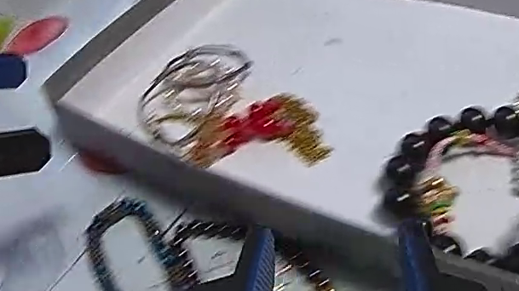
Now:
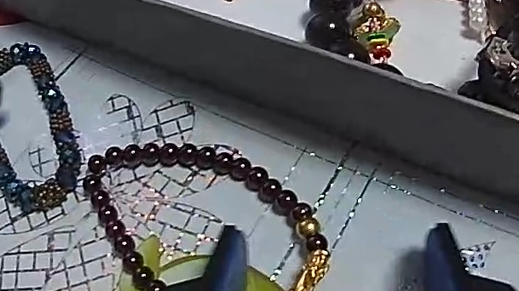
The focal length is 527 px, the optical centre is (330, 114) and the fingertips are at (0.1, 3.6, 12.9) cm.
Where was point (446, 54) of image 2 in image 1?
[498, 213]
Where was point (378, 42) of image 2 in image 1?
[441, 211]
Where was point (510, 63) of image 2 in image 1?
out of view
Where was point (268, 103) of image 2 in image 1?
[349, 261]
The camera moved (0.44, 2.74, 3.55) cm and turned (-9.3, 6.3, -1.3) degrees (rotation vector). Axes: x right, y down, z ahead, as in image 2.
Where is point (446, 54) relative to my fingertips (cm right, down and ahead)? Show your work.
Match in image 1: (498, 213)
Lens distortion: too large to triangulate
Depth ≈ 17.2 cm
Right of the camera = (x − centre x) × depth / focal length = (446 − 330) × 17.2 / 527 = 3.8 cm
Down from the camera = (y − centre y) × depth / focal length = (54 − 114) × 17.2 / 527 = -2.0 cm
Offset = (right, down, depth) − fingertips = (3.8, -2.0, 17.2) − (0.1, 3.6, 12.9) = (3.7, -5.6, 4.3) cm
Between the fingers? no
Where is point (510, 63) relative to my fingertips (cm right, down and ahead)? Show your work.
Match in image 1: out of view, so can't triangulate
Depth ≈ 14.1 cm
Right of the camera ≈ 5.0 cm
Down from the camera ≈ -1.4 cm
Offset = (right, down, depth) − fingertips = (5.0, -1.4, 14.1) − (0.1, 3.6, 12.9) = (4.9, -5.0, 1.2) cm
Between the fingers? no
